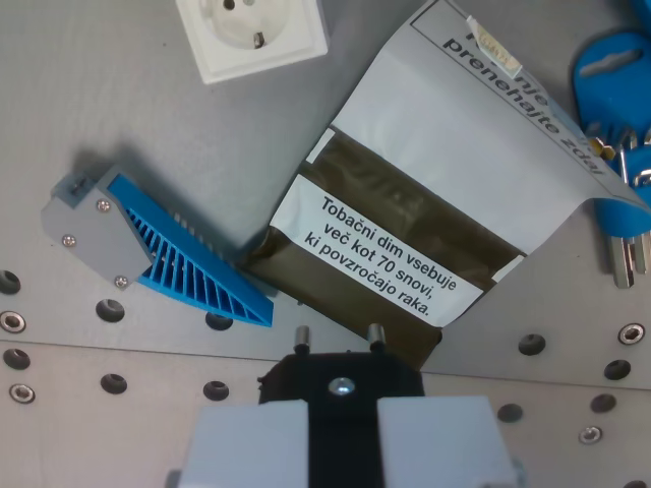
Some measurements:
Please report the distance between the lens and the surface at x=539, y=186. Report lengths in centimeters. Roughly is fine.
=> Approximately 36 cm.
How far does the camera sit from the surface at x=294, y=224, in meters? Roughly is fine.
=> That's 0.37 m.
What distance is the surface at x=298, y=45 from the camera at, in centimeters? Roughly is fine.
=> Estimated at 28 cm.
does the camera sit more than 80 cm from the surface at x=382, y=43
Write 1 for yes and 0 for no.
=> 0
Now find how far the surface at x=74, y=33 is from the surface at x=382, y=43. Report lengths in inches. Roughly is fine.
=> Straight line: 6 in.
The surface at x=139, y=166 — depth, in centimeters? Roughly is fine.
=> Its depth is about 36 cm.
